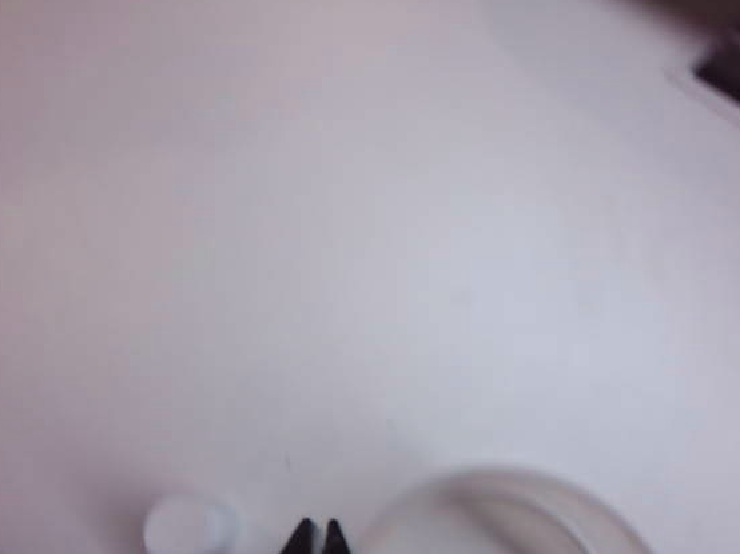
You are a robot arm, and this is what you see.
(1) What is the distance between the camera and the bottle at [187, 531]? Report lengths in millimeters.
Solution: 344 millimeters
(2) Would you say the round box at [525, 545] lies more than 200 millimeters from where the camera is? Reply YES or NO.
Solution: YES
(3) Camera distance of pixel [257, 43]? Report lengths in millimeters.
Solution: 503 millimeters
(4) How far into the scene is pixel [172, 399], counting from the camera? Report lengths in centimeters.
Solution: 37.9 centimeters
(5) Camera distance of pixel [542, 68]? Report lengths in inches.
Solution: 18.7 inches
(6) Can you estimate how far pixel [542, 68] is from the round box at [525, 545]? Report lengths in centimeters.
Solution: 34.4 centimeters
